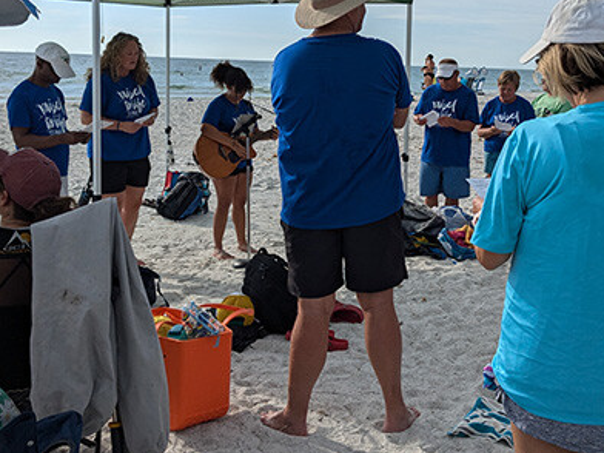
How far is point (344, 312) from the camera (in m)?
4.410
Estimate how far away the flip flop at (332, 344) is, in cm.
398.4
